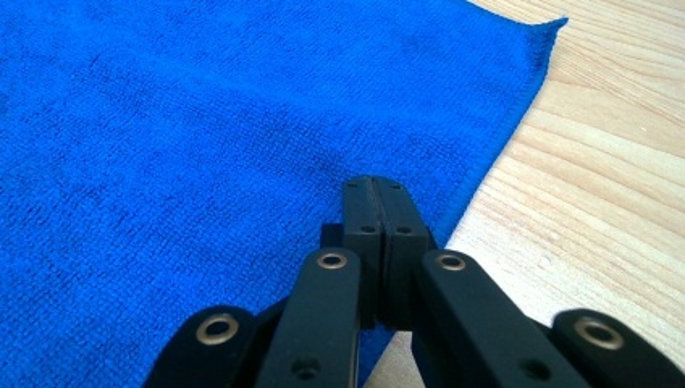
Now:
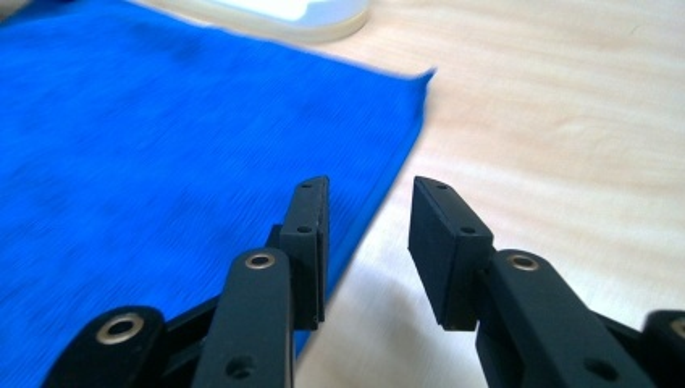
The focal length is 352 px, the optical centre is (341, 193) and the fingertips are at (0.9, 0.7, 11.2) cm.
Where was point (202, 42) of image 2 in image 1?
out of view
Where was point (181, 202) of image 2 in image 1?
[275, 123]
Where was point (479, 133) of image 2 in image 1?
[602, 99]
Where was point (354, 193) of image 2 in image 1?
[469, 142]
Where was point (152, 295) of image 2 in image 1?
[248, 218]
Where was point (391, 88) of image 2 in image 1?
[508, 33]
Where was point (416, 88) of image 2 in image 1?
[537, 37]
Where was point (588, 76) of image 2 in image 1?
out of view
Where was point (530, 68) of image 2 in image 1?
[662, 36]
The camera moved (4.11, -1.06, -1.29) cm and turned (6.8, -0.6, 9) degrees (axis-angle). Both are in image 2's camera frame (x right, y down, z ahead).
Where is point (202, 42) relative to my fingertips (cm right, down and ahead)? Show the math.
Same point in image 1: out of view, so can't triangulate
Estimated depth ≈ 21.2 cm
Right of the camera = (x − centre x) × depth / focal length = (202 − 341) × 21.2 / 352 = -8.4 cm
Down from the camera = (y − centre y) × depth / focal length = (42 − 193) × 21.2 / 352 = -9.1 cm
Offset = (right, down, depth) − fingertips = (-8.4, -9.1, 21.2) − (0.9, 0.7, 11.2) = (-9.3, -9.8, 10.0) cm
Between the fingers? no
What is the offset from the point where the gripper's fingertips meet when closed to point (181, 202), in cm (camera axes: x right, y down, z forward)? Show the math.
Same point in image 1: (275, 123)
Lens distortion: small
Without the rotation = (275, 123) rotated by (-6.8, 0.6, -9) degrees = (273, 176)
Parallax in x = 273 − 181 = 92 px
Pixels from centre = 273 − 341 = -68 px
Depth = (focal length × move right − pixels from centre × move ahead) / parallax = (352 × 4.11 − (-68) × (-1.29)) / 92 = (1446.72 − 87.72) / 92 = 1359 / 92 = 14.8 cm
Right of the camera = (x − centre x) × depth / focal length = (181 − 341) × 14.8 / 352 = -6.7 cm
Down from the camera = (y − centre y) × depth / focal length = (202 − 193) × 14.8 / 352 = 0.4 cm
Offset = (right, down, depth) − fingertips = (-6.7, 0.4, 14.8) − (0.9, 0.7, 11.2) = (-7.6, -0.3, 3.6) cm
Between the fingers? no
